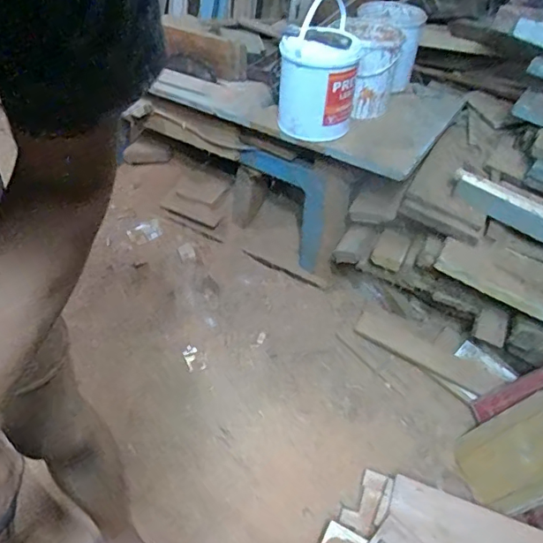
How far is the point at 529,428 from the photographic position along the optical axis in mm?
1196

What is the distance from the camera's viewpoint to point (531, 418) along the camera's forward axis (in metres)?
1.202

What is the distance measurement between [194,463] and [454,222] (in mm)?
827

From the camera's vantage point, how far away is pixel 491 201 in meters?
1.137

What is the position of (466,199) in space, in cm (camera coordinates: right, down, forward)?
(46.9, -17.3, 120.8)

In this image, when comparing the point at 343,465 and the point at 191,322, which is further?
the point at 191,322

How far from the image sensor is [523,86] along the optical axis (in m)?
1.343

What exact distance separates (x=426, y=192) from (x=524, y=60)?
433mm

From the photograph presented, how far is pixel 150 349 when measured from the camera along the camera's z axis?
1.397 metres

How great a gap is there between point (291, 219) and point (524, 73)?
0.756 meters

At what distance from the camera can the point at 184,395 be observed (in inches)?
51.53

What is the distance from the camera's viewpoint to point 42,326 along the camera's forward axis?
440 mm

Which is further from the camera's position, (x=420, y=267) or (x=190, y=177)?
(x=190, y=177)

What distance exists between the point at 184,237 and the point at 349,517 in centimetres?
94.6

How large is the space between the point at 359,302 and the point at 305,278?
0.179 m

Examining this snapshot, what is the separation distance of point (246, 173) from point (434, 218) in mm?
611

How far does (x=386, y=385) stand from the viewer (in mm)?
1356

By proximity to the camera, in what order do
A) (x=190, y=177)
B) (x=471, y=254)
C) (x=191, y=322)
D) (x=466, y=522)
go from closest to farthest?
(x=466, y=522)
(x=471, y=254)
(x=191, y=322)
(x=190, y=177)

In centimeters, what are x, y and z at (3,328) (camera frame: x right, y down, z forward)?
(-23.2, 4.9, 43.1)

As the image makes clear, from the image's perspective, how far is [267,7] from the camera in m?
1.837

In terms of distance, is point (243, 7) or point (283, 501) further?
point (243, 7)

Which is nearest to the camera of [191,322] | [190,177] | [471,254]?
[471,254]

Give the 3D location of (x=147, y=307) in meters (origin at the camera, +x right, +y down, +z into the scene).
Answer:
(-0.369, 0.107, 1.490)
